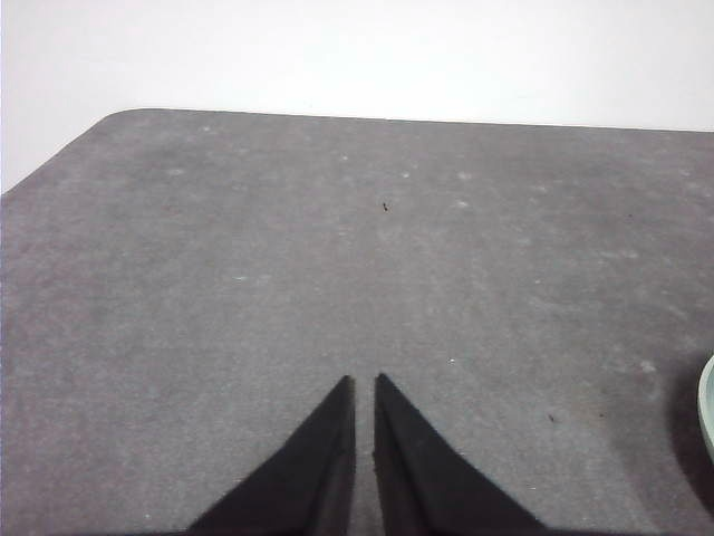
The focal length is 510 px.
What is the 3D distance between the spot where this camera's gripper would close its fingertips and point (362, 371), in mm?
172

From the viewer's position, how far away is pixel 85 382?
27.4 cm

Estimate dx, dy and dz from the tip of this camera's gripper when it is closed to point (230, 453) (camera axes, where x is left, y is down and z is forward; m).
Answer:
(0.065, 0.059, 0.119)

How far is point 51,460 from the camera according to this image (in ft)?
0.766

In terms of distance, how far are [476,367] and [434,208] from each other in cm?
21.3

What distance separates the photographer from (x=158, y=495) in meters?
0.223

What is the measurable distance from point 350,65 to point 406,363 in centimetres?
48.5

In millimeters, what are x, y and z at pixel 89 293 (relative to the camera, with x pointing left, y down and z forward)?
(184, 16, 340)

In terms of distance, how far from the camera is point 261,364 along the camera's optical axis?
293 millimetres

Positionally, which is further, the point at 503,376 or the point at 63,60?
the point at 63,60

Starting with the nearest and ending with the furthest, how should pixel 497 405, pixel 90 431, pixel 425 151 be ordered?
pixel 90 431 → pixel 497 405 → pixel 425 151

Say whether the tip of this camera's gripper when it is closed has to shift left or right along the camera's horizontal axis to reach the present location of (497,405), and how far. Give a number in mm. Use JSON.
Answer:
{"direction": "right", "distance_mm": 71}

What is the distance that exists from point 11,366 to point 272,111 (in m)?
0.492

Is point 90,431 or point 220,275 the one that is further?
point 220,275

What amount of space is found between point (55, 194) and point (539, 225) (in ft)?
1.433

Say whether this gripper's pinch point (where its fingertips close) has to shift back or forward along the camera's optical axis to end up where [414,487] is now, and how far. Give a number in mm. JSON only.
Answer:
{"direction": "back", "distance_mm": 47}

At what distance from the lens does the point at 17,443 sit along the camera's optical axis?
240mm

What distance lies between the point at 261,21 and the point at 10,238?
0.394 meters

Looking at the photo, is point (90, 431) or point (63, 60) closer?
point (90, 431)

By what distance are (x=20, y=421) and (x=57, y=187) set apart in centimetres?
28.8

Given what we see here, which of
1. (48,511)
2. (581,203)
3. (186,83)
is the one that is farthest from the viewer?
(186,83)

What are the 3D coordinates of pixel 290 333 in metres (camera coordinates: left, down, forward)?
(0.047, 0.041, 0.318)

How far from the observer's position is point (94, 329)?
0.310 metres

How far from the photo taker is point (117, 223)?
1.374 feet

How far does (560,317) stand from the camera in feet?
1.141

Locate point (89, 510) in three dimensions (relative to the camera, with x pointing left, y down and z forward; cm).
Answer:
(11.6, 10.2, 21.5)

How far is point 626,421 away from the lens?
273 mm
